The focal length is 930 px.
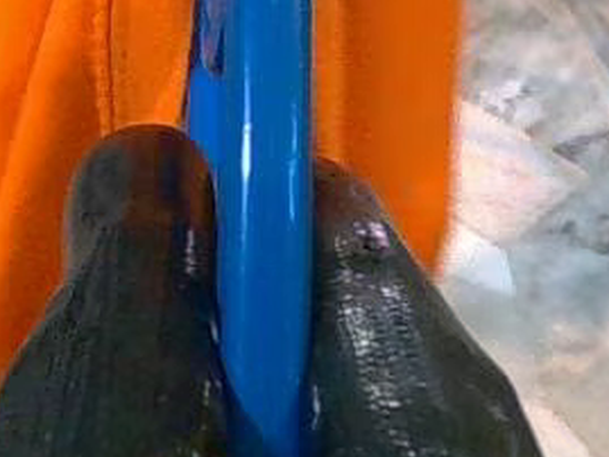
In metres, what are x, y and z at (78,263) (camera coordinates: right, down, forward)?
(-0.018, 0.003, 0.072)

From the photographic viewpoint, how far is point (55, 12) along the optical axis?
12.5cm

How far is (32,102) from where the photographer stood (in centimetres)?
12.8

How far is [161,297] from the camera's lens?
66mm

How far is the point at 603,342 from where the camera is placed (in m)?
1.099

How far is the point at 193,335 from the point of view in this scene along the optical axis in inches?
2.55

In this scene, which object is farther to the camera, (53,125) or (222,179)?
(53,125)

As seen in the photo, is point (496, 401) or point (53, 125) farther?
point (53, 125)

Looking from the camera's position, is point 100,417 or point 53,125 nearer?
point 100,417

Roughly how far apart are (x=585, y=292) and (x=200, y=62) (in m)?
1.092

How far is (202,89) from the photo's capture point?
0.345 ft

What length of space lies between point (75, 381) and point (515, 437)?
0.029 meters

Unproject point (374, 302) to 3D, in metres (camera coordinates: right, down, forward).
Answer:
(0.005, 0.005, 0.070)

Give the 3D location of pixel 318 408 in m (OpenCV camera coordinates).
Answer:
(0.001, 0.012, 0.065)

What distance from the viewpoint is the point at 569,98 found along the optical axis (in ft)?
4.566

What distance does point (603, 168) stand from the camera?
1.294 m

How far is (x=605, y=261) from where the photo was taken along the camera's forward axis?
1.180m

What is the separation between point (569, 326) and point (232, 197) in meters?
1.082

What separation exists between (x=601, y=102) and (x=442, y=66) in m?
1.325
